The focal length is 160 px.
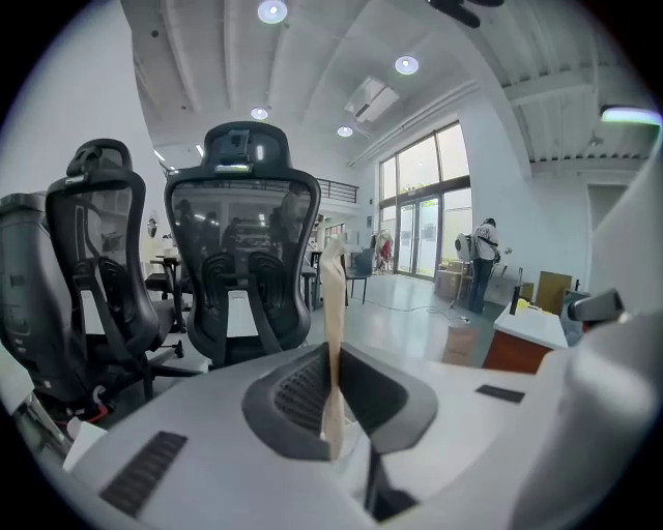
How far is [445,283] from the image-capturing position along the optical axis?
263.5 cm

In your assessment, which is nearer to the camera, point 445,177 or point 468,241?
point 468,241

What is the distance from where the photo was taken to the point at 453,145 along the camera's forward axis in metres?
2.782

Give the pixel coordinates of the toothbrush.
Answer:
(333,301)

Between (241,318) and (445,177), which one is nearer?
(241,318)

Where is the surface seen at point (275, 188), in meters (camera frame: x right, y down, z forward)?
(-0.170, -0.235, 0.427)

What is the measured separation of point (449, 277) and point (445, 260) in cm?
107.8

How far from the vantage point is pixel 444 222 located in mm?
3372

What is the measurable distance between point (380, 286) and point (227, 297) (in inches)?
127.45

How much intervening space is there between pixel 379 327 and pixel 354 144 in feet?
22.607

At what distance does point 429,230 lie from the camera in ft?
12.511

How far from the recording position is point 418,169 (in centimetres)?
385.4

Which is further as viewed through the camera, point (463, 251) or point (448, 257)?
point (448, 257)

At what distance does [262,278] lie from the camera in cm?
53.3

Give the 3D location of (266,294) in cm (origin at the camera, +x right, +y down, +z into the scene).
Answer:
(-23.9, 10.3, 54.9)

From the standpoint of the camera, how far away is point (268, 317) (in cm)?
54.8

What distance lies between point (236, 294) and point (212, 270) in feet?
0.439

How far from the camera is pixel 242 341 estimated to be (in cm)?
44.9
